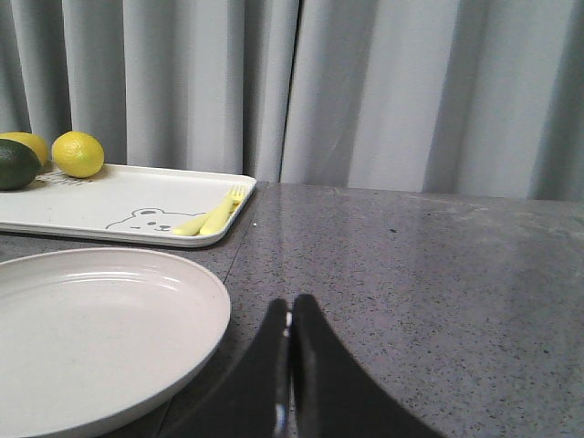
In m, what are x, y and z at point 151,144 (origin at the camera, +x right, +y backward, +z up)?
(-0.224, -0.730, 0.103)

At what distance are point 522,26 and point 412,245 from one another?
0.391m

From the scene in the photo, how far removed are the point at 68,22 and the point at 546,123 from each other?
0.731 meters

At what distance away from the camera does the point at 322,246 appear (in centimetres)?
47.6

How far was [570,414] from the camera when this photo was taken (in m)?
0.256

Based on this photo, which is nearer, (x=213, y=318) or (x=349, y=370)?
(x=349, y=370)

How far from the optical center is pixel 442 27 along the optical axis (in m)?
0.639

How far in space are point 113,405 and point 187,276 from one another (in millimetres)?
119

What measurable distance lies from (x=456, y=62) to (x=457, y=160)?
0.152 m

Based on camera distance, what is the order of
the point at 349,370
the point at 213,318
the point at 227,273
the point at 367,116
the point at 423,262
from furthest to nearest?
1. the point at 367,116
2. the point at 423,262
3. the point at 227,273
4. the point at 213,318
5. the point at 349,370

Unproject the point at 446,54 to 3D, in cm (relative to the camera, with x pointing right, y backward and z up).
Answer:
(22.6, -64.9, 22.1)

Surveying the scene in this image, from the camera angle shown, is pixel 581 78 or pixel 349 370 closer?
pixel 349 370

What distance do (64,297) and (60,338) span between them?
0.170 ft

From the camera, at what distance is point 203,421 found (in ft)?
0.212

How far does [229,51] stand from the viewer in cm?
66.7

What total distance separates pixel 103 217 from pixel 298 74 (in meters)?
0.346

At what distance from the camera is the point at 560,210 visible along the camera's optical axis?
2.184ft

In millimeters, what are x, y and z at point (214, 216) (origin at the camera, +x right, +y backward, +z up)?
(-84, -506, -9)

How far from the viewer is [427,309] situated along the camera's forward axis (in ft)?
1.186

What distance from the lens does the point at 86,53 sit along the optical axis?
70.6 cm

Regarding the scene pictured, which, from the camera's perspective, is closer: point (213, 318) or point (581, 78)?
point (213, 318)

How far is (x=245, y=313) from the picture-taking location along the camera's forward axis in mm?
340

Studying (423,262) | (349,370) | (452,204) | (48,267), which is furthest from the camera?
(452,204)
